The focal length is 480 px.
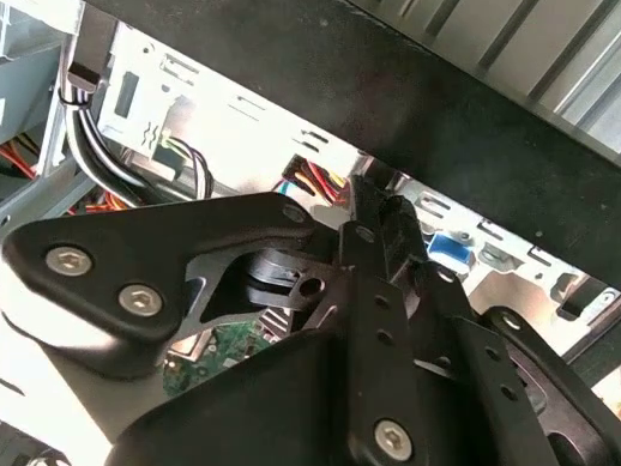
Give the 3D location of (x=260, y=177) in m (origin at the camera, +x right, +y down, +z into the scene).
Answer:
(-0.036, -0.040, 0.348)

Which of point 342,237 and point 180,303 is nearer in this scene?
point 180,303

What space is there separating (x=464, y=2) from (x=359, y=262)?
23.2 centimetres

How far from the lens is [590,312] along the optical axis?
0.176m

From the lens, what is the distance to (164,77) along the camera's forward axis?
0.480ft

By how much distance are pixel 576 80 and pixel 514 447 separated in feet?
0.949

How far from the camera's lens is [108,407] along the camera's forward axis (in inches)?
2.67

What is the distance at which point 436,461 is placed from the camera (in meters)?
0.072

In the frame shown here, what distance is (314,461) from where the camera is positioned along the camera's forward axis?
0.211 feet

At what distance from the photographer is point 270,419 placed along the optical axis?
6.8 centimetres

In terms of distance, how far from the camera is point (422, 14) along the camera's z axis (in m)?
0.281

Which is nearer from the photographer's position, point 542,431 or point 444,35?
point 542,431

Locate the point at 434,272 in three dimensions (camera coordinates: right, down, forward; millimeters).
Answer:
(33, 11, 126)

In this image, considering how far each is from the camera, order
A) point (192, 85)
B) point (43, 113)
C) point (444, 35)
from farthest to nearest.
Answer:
point (43, 113), point (444, 35), point (192, 85)

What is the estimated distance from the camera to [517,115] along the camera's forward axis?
5.34 inches

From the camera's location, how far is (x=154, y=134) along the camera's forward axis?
27.5 centimetres

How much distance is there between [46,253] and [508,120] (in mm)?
122

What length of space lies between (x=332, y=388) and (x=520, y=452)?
3.0 cm

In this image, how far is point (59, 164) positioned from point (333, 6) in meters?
0.184

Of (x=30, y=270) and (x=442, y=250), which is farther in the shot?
(x=442, y=250)

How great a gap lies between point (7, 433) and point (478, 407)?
0.434 meters

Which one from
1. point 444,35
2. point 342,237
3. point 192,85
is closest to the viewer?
point 342,237

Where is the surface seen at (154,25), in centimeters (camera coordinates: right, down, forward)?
(-4.3, -5.8, 13.4)
